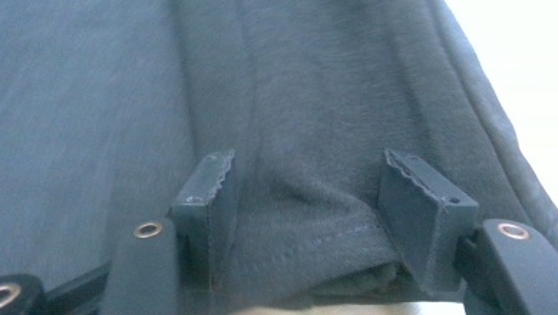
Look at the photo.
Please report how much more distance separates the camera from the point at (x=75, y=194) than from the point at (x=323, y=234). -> 0.033 meters
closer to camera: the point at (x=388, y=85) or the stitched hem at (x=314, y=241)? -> the stitched hem at (x=314, y=241)
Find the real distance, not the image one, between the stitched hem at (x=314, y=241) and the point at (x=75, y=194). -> 0.100 meters
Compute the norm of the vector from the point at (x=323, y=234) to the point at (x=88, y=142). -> 0.114 meters
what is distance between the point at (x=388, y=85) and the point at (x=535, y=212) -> 0.065 meters
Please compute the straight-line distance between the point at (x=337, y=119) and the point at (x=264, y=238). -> 0.055 meters
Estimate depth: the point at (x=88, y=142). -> 0.140 meters
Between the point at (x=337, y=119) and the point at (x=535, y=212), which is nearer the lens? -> the point at (x=535, y=212)
